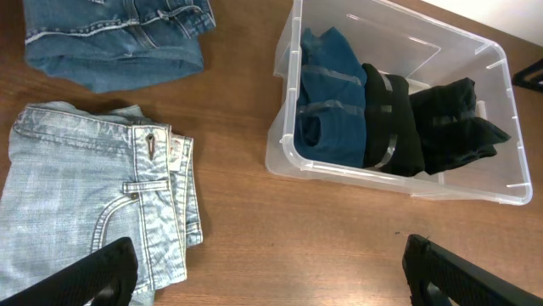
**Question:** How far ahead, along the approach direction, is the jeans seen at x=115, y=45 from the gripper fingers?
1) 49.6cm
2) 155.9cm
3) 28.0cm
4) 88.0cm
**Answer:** 3)

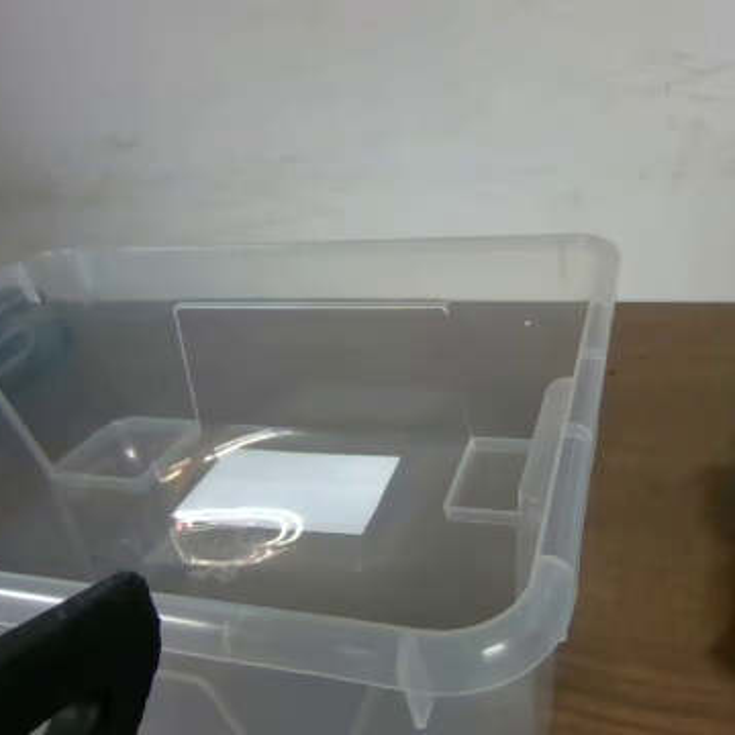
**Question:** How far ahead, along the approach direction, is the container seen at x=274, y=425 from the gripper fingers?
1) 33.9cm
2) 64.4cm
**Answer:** 1)

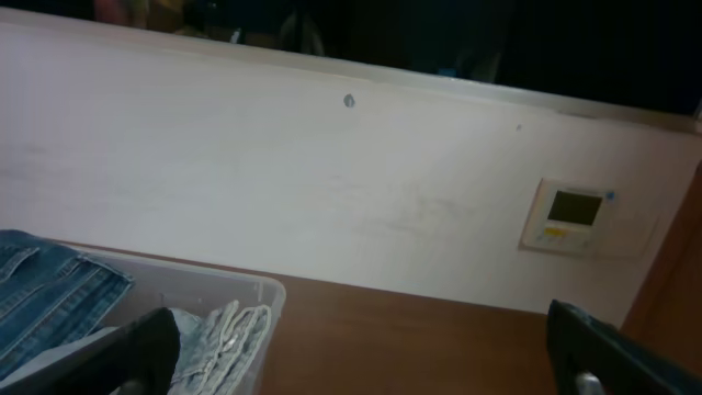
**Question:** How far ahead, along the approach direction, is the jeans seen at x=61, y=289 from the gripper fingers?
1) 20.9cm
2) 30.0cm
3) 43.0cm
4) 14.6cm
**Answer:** 1)

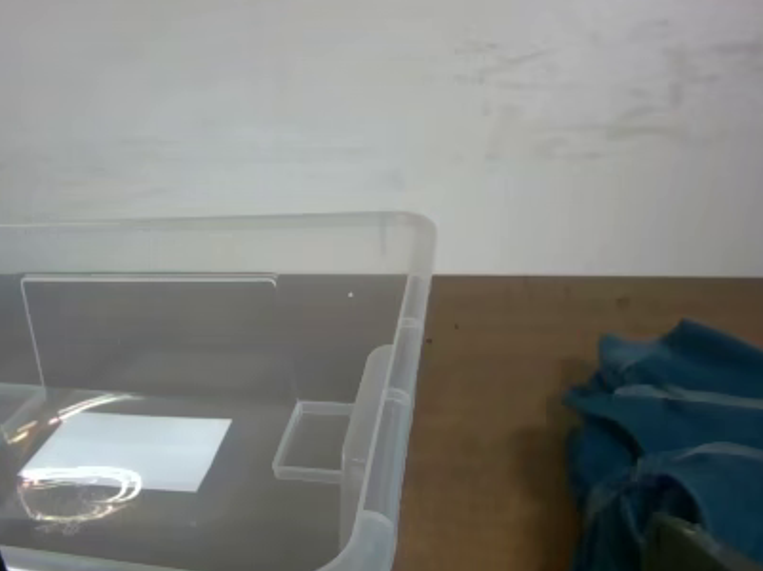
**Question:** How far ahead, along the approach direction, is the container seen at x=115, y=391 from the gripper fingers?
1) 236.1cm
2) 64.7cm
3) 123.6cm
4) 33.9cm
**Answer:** 4)

